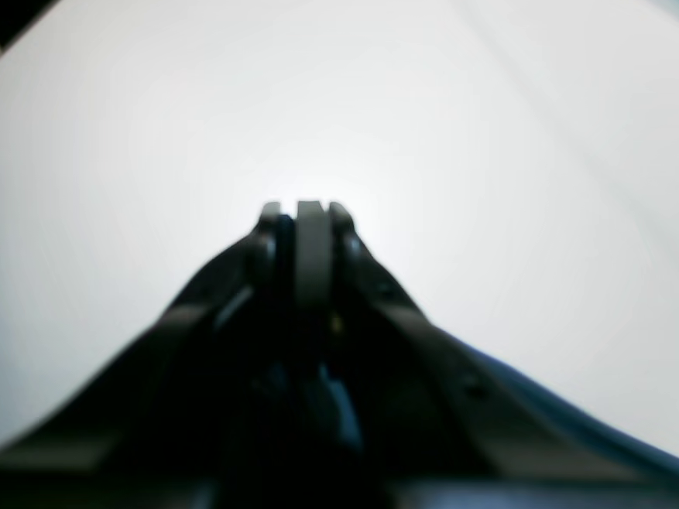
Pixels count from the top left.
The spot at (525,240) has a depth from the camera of 10.9 inches.
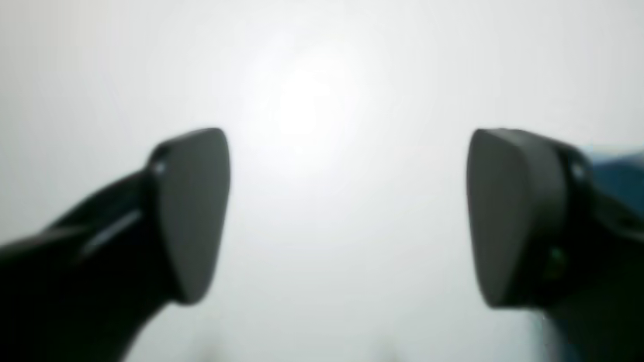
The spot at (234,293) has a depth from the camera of 7.6 inches.
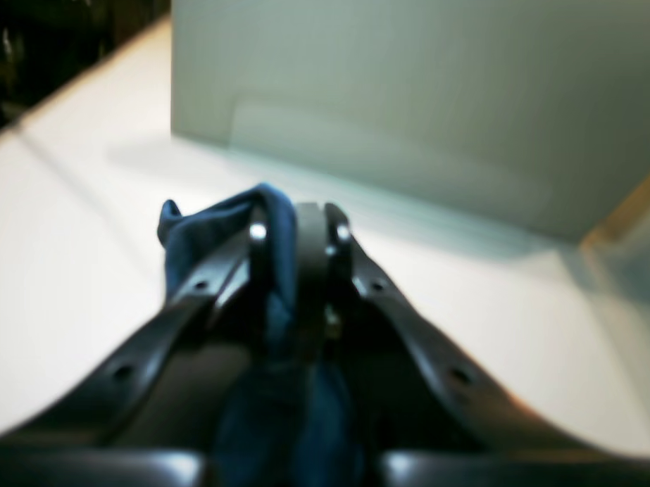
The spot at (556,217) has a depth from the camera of 25.6 inches.
